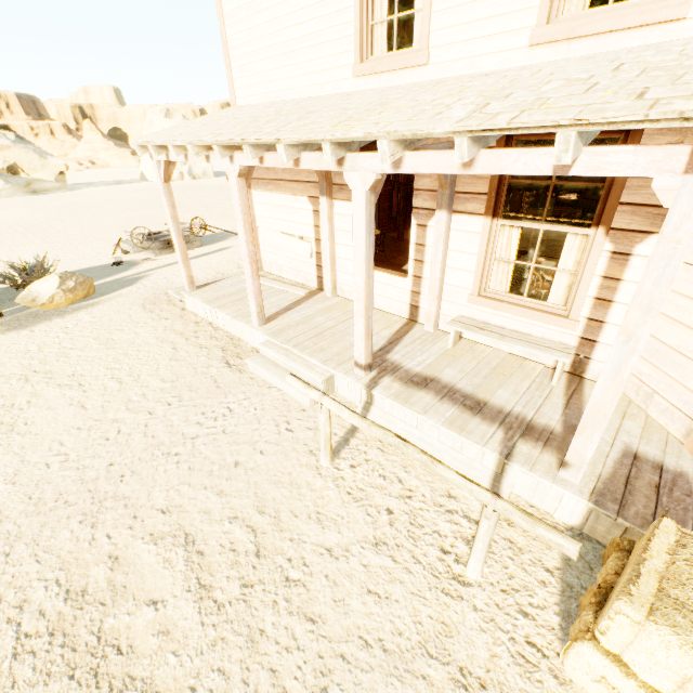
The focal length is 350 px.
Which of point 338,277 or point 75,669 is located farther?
point 338,277

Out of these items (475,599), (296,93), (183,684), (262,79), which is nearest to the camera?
(183,684)

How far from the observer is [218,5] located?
653 centimetres

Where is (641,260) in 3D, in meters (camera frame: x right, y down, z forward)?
(3.25, -0.95, 3.81)

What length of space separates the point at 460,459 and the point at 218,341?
4868mm

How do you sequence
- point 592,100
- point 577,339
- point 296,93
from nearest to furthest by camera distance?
point 592,100, point 577,339, point 296,93

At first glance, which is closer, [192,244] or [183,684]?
[183,684]

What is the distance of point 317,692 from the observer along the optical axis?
7.80 feet

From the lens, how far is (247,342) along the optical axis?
6.62 metres

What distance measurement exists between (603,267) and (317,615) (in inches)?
183

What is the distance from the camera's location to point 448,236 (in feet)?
17.1

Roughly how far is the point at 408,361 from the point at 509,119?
3340 mm

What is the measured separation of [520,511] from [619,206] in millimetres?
3480

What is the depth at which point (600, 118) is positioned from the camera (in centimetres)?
194

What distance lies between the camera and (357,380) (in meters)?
4.75

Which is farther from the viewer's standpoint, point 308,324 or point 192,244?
point 192,244

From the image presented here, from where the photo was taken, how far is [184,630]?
2.70 metres

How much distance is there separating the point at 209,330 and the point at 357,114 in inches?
195

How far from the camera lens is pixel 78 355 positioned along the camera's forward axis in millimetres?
6352

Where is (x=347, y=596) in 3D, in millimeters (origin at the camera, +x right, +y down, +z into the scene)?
(4, 2074, 2879)

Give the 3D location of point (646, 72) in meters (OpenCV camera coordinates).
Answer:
(2.12, -1.94, 2.44)

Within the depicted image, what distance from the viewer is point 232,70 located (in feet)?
22.9

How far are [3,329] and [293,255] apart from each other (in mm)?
6339
